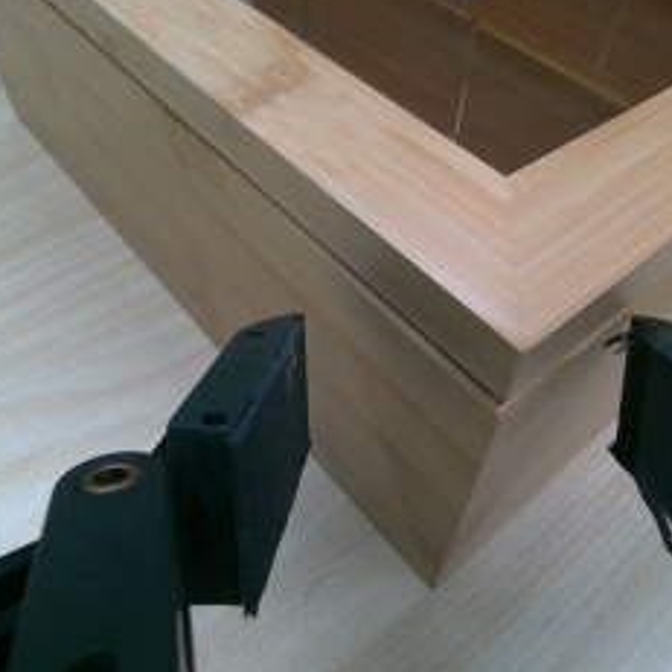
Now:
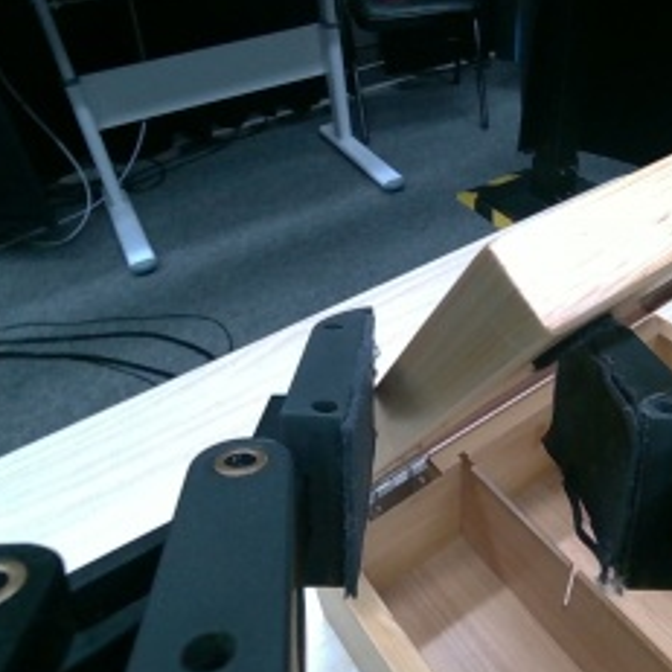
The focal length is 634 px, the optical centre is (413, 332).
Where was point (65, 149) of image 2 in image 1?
out of view
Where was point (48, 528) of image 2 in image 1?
out of view
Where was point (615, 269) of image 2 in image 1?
moved
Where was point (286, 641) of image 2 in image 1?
on the gripper
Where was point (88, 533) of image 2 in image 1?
out of view
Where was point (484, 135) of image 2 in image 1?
out of view
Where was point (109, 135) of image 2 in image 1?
out of view
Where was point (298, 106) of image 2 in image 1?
out of view
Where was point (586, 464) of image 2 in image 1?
on the gripper
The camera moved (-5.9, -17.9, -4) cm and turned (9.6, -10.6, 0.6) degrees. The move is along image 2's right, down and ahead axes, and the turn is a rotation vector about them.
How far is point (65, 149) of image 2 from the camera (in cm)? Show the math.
Match in image 1: out of view, so can't triangulate
Estimated depth ≈ 206.6 cm
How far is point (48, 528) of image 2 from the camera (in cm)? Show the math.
Match in image 1: out of view, so can't triangulate
Estimated depth ≈ 36.0 cm
